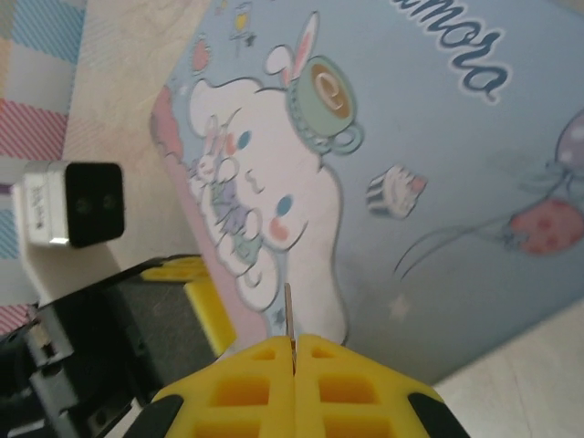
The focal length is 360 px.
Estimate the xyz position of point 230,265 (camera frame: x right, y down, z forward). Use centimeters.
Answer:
(-2.2, 1.7, 13.9)

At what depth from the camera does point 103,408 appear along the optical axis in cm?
16.0

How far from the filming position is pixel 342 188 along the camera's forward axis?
110mm

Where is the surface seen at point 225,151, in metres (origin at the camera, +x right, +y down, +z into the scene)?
(-0.025, -0.028, 0.145)

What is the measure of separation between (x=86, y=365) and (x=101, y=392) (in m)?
0.017

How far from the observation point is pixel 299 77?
122mm

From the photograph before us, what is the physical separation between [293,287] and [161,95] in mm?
136

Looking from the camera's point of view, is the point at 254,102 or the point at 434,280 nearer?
the point at 434,280

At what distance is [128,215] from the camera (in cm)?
38.6

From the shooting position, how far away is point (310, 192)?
11.8cm

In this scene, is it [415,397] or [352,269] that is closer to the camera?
[415,397]

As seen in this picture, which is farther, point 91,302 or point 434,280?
point 91,302

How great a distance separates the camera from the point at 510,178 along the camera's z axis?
0.266ft

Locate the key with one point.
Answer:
[289, 315]

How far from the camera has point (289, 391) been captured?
6.5 centimetres

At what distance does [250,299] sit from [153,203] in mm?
252

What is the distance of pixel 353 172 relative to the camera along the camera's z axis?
0.107 meters

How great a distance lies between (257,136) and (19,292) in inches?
27.62
